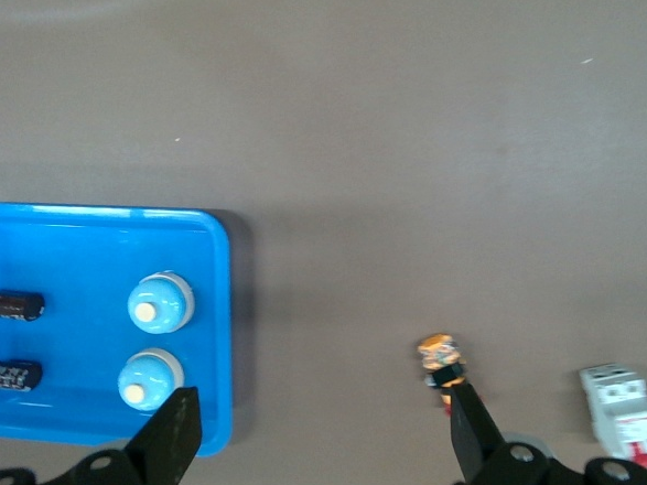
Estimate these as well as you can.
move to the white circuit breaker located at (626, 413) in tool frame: right: 248 millimetres, down: 115 millimetres, forward: 186 millimetres
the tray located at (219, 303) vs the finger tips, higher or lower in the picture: higher
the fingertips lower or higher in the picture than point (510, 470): higher
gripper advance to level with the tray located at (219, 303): 260 millimetres
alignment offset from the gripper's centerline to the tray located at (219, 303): left: 119 millimetres, down: 36 millimetres
